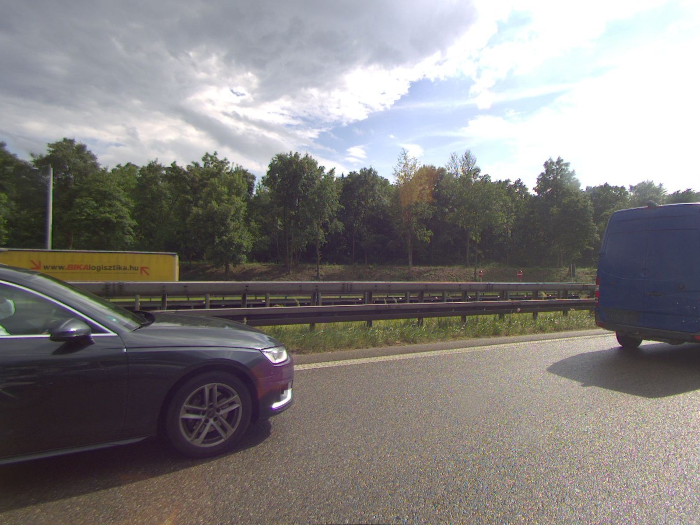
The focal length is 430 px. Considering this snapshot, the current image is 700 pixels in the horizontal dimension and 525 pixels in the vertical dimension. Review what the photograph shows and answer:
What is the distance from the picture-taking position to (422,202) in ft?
192

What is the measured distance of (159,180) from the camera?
5729 centimetres

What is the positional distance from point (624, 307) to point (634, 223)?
4.63 ft

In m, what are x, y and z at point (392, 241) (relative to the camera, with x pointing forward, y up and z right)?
(68.89, 3.17, 6.77)

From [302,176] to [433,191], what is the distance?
25.9 meters

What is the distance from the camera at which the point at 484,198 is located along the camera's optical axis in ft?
196

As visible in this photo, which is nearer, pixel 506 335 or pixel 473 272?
pixel 506 335

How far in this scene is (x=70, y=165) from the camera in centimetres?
4943

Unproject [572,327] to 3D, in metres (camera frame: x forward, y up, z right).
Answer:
(10.84, -1.61, 5.70)

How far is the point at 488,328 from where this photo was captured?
968cm

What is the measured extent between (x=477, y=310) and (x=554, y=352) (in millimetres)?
2606

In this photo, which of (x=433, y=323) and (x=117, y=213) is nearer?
(x=433, y=323)

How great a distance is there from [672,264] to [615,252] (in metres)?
0.90

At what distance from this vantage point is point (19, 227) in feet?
227

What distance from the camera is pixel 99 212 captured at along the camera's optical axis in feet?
152

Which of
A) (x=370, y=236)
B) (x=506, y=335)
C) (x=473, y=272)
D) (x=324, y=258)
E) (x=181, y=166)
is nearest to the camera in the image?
(x=506, y=335)

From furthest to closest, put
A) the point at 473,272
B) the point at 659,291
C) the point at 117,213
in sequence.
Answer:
the point at 473,272 > the point at 117,213 > the point at 659,291

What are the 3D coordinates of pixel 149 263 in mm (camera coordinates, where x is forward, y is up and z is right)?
(40170, -74, -18354)

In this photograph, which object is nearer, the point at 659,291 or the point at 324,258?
the point at 659,291

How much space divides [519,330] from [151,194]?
54100 millimetres

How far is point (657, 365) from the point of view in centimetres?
662

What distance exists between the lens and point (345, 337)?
7.83 metres

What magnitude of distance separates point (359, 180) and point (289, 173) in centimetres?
1672
